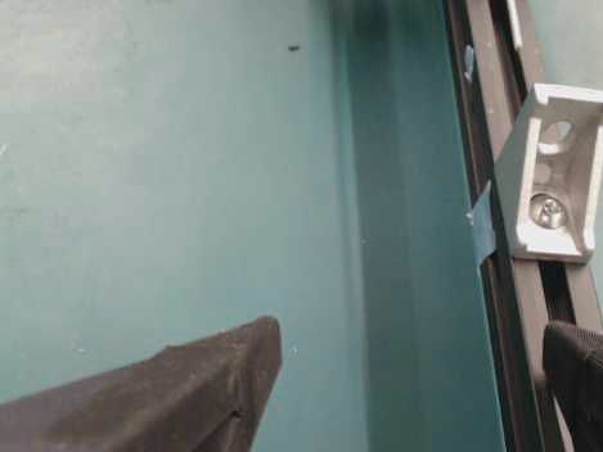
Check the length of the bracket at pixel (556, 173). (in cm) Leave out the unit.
4
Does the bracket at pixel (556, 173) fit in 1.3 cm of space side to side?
No
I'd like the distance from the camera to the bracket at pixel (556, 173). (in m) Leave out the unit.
0.19
